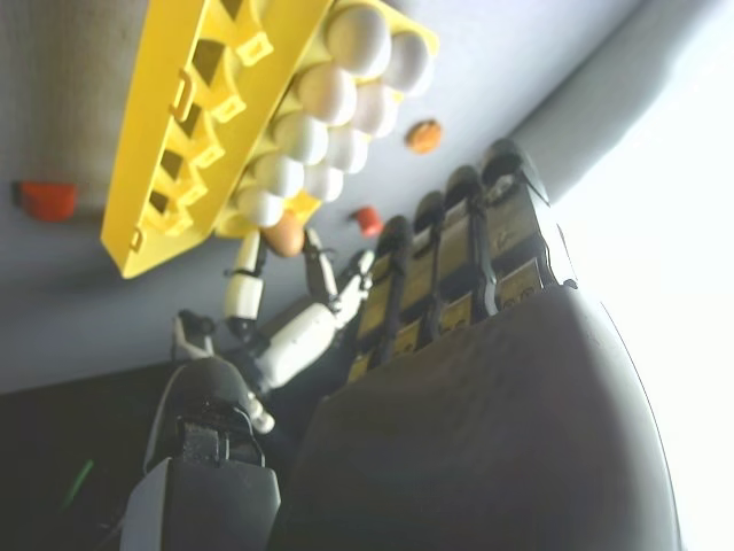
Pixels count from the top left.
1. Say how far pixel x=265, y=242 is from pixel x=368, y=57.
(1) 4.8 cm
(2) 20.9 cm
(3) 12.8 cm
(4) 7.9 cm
2
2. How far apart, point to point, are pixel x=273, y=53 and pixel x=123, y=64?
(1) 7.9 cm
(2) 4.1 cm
1
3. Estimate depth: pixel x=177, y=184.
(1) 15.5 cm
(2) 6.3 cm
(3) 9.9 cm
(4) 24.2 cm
4
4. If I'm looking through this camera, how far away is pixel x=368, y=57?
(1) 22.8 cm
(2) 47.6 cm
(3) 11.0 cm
1
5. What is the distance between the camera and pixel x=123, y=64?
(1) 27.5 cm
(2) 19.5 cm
2
